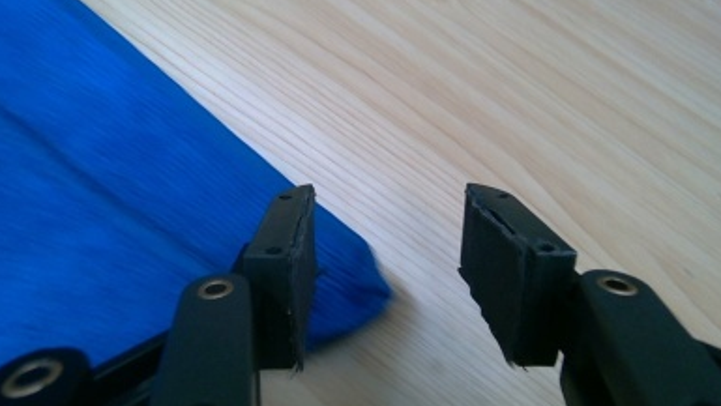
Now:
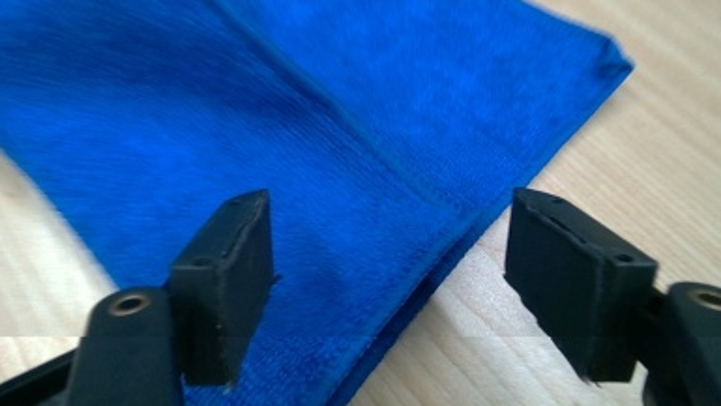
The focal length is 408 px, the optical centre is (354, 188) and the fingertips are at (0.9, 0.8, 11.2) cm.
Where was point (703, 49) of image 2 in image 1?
[416, 29]
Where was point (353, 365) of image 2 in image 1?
out of view
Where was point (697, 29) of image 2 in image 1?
[410, 9]
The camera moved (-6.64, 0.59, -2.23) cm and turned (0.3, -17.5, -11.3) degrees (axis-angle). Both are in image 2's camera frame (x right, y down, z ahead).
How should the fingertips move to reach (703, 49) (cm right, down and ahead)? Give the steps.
Match in image 1: (416, 29)
Lens distortion: small
Without the rotation = (416, 29) rotated by (-0.3, 17.5, 11.3) degrees = (588, 44)
Parallax in x = 588 - 703 = -115 px
Pixels from centre = 588 - 354 = 234 px
Depth = (focal length * move right - pixels from centre * move ahead) / parallax = (408 * (-6.64) - 234 * (-2.23)) / (-115) = (-2709.12 - (-521.82)) / (-115) = -2187.3 / (-115) = 19.0 cm
Right of the camera = (x - centre x) * depth / focal length = (703 - 354) * 19.0 / 408 = 16.3 cm
Down from the camera = (y - centre y) * depth / focal length = (49 - 188) * 19.0 / 408 = -6.5 cm
Offset = (right, down, depth) - fingertips = (16.3, -6.5, 19.0) - (0.9, 0.8, 11.2) = (15.4, -7.3, 7.8) cm
Would closing now pinch that exact spot? no
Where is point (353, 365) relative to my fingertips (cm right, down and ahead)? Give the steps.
Match in image 1: out of view, so can't triangulate
Depth: about 9.9 cm
Right of the camera = (x - centre x) * depth / focal length = (353 - 354) * 9.9 / 408 = 0.0 cm
Down from the camera = (y - centre y) * depth / focal length = (365 - 188) * 9.9 / 408 = 4.3 cm
Offset = (right, down, depth) - fingertips = (0.0, 4.3, 9.9) - (0.9, 0.8, 11.2) = (-0.9, 3.5, -1.3) cm
Would closing now pinch that exact spot? no
